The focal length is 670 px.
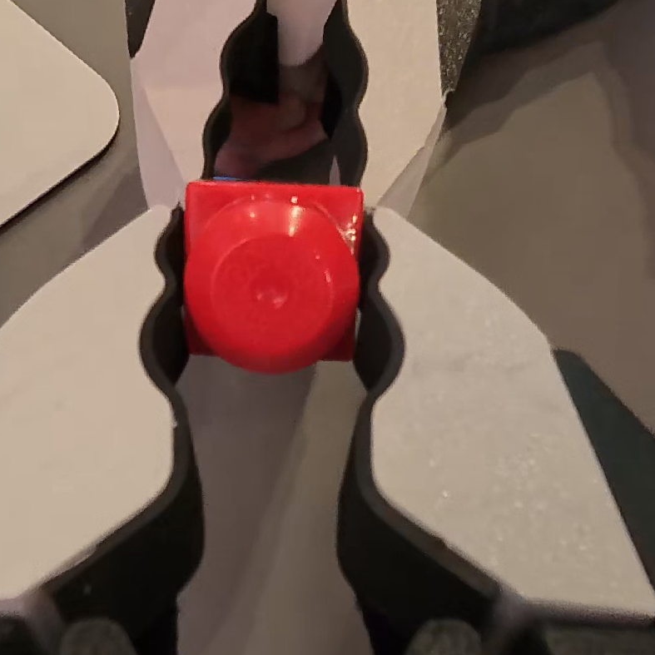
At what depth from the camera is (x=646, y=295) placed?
31.5 cm

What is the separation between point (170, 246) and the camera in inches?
4.53

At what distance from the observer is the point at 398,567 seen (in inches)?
2.83

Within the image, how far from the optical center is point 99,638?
0.06 m

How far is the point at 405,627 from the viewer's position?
7.8cm
